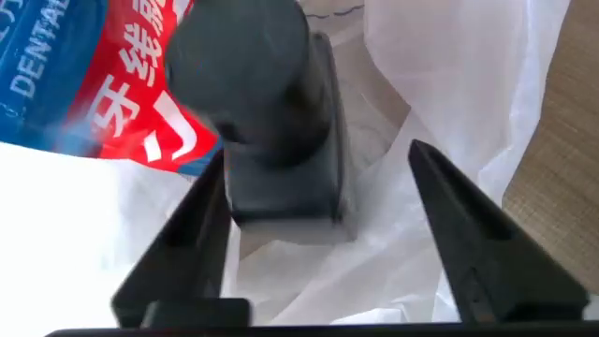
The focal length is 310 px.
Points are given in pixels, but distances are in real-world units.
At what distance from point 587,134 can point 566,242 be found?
0.055 meters

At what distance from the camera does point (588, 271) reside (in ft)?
0.428

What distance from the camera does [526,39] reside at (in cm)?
16.5

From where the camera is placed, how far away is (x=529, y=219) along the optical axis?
140 millimetres

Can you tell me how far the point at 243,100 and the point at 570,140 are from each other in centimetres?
16.5

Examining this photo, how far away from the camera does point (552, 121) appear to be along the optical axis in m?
0.152

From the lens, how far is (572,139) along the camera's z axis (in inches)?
5.80

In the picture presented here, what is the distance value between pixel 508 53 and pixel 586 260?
10.6 cm

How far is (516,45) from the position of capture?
0.164 metres

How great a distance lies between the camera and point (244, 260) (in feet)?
0.540

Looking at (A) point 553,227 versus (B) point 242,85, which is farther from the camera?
(A) point 553,227

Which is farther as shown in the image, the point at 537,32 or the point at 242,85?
the point at 537,32

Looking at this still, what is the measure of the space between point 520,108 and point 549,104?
0.013 meters

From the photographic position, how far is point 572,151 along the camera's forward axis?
0.146 meters

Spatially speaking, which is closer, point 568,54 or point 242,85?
point 242,85

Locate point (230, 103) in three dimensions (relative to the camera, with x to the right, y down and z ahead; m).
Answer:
(-0.014, -0.014, 0.066)

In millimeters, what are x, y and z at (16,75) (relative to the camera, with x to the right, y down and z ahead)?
(-66, -21, 72)

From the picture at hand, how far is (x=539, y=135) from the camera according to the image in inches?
5.95

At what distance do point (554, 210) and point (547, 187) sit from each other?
11mm

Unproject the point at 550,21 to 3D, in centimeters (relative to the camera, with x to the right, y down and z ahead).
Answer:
(13.9, -7.9, 16.7)
